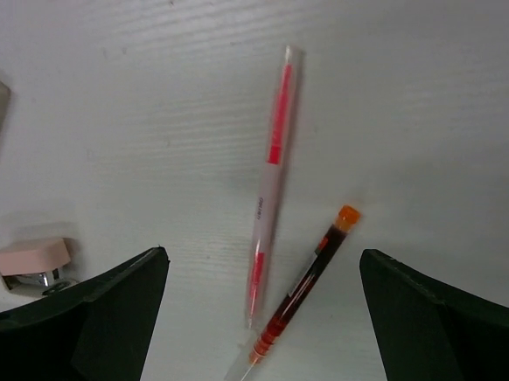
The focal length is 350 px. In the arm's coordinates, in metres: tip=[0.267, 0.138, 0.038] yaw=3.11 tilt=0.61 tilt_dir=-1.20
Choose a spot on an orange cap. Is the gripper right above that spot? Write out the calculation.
Orange cap: pixel (347, 217)
Going straight down, the gripper lands at: (281, 227)
Offset right in the image ≈ 0.034 m
Offset up in the image ≈ 0.009 m
Image right, in the arm's axes = (cos(yaw), sin(yaw)) = (cos(3.11), sin(3.11)) = (-1.000, 0.032)
Image up, in the arm's axes = (-sin(yaw), cos(yaw)) = (-0.032, -1.000)
Move = offset right × image right + offset up × image up = 0.034 × (-1.000, 0.032) + 0.009 × (-0.032, -1.000) = (-0.034, -0.008) m
Goal = tip + move = (0.267, 0.138) + (-0.034, -0.008) = (0.233, 0.130) m
Length of the move = √((-0.034)² + (-0.008)²) = 0.035 m
Lined up (within 0.02 m)? 0.035 ≥ 0.02, so no
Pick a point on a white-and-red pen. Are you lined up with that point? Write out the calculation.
White-and-red pen: pixel (272, 179)
Going straight down, the gripper lands at: (281, 227)
Offset right in the image ≈ -0.005 m
Offset up in the image ≈ 0.026 m
Image right, in the arm's axes = (cos(yaw), sin(yaw)) = (cos(3.11), sin(3.11)) = (-1.000, 0.032)
Image up, in the arm's axes = (-sin(yaw), cos(yaw)) = (-0.032, -1.000)
Move = offset right × image right + offset up × image up = -0.005 × (-1.000, 0.032) + 0.026 × (-0.032, -1.000) = (0.004, -0.026) m
Goal = tip + move = (0.267, 0.138) + (0.004, -0.026) = (0.271, 0.112) m
Length of the move = √(0.004² + (-0.026)²) = 0.026 m
Lined up (within 0.02 m)? 0.026 ≥ 0.02, so no
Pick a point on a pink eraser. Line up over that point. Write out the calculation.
Pink eraser: pixel (29, 256)
Going straight down, the gripper lands at: (281, 227)
Offset right in the image ≈ -0.154 m
Offset up in the image ≈ -0.025 m
Image right, in the arm's axes = (cos(yaw), sin(yaw)) = (cos(3.11), sin(3.11)) = (-1.000, 0.032)
Image up, in the arm's axes = (-sin(yaw), cos(yaw)) = (-0.032, -1.000)
Move = offset right × image right + offset up × image up = -0.154 × (-1.000, 0.032) + (-0.025) × (-0.032, -1.000) = (0.155, 0.020) m
Goal = tip + move = (0.267, 0.138) + (0.155, 0.020) = (0.422, 0.158) m
Length of the move = √(0.155² + 0.020²) = 0.156 m
Already lined up (within 0.02 m)? 0.156 ≥ 0.02, so no
